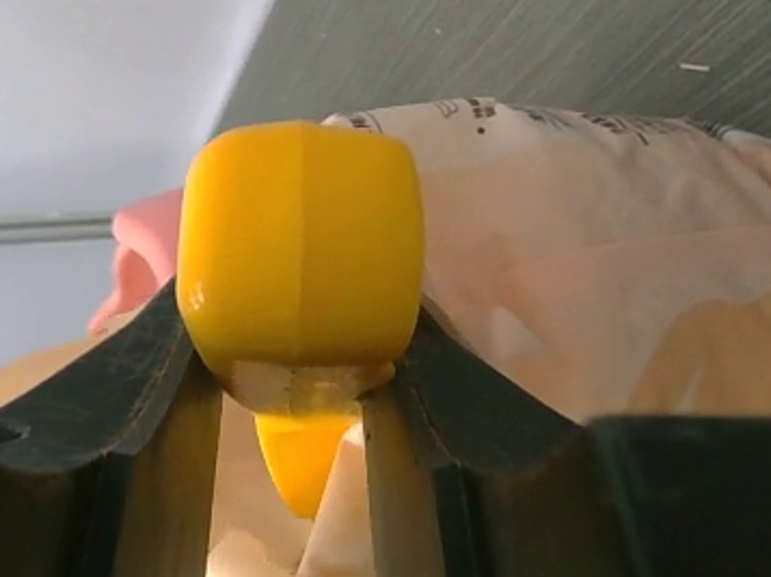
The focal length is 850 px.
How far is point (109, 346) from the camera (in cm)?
10.0
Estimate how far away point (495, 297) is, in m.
0.184
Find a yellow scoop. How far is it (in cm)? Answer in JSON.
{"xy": [301, 227], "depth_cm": 8.7}
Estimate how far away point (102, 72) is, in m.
0.826
